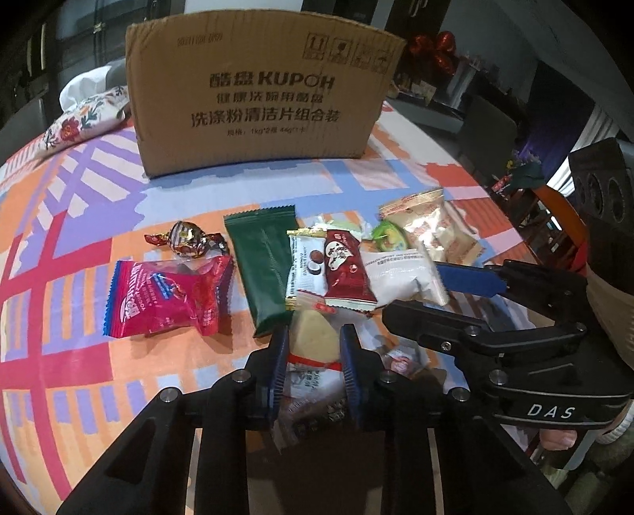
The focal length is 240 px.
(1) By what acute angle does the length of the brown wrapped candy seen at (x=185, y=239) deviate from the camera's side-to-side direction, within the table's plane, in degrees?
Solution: ~1 degree.
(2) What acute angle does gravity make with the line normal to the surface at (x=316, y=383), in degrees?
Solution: ~32 degrees.
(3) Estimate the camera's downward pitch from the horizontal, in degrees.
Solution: ~53 degrees.
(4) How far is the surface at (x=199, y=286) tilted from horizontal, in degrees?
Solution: ~42 degrees.
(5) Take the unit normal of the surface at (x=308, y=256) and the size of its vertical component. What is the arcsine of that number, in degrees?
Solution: ~86 degrees.
